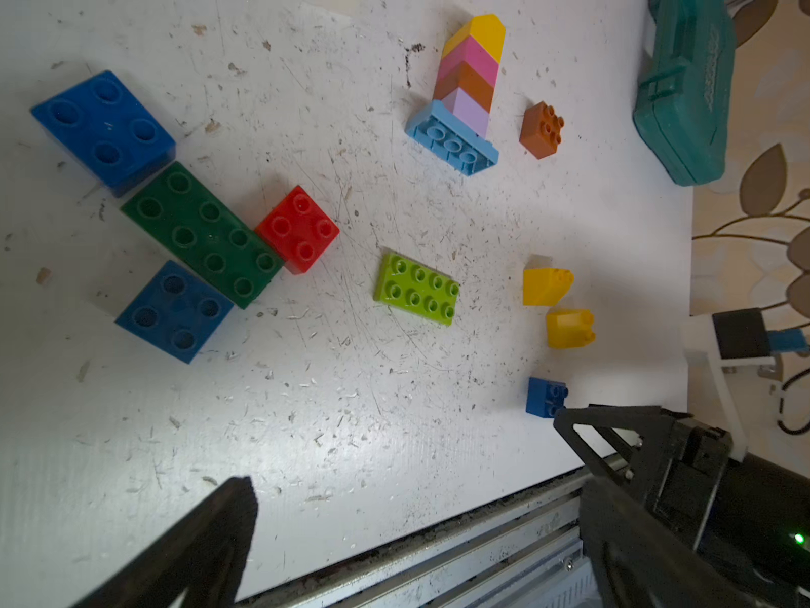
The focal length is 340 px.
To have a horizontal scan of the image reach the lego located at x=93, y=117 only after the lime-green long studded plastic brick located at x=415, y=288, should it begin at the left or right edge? Right.
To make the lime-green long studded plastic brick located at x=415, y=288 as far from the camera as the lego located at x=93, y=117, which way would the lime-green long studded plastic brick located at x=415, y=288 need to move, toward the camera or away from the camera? Toward the camera.
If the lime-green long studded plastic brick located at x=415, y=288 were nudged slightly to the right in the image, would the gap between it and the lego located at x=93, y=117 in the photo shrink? No.
